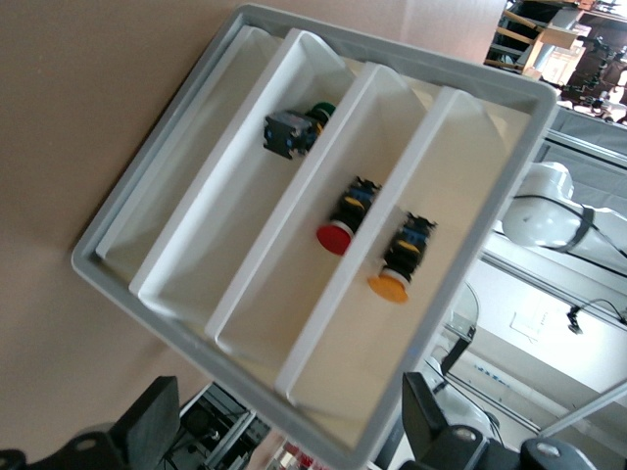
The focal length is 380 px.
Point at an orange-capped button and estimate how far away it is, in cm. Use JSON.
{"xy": [397, 265], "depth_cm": 34.9}
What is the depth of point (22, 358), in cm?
34.1
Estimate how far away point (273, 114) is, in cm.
33.1
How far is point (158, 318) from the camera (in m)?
0.282
